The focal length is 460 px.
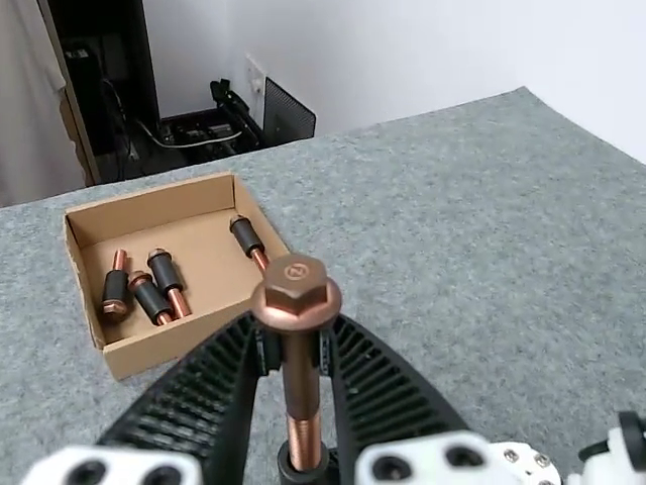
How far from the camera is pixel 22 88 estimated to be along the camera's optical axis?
86.1 cm

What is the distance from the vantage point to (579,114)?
0.648 metres

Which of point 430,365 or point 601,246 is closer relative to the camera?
point 430,365

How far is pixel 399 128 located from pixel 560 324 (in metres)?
0.345

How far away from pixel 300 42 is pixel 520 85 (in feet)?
2.263

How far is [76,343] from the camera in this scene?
379 mm

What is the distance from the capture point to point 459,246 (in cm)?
46.2

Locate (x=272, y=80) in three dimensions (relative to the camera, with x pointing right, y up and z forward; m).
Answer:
(-0.118, 0.488, 1.429)

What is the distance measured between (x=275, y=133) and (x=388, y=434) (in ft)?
4.822

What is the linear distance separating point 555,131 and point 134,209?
54.8 centimetres

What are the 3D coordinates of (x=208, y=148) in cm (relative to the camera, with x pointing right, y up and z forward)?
(-37.1, 32.6, 167.2)

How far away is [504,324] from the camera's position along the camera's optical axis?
1.276 feet

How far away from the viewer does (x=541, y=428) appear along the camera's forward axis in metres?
0.320

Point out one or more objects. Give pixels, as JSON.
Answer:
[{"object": "short black cylindrical sleeve", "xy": [302, 467]}]

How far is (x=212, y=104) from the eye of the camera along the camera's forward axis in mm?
1779

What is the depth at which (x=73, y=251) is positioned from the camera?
406 mm

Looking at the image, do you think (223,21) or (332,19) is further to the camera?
(223,21)

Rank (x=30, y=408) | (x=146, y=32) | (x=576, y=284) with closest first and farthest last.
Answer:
(x=30, y=408) < (x=576, y=284) < (x=146, y=32)
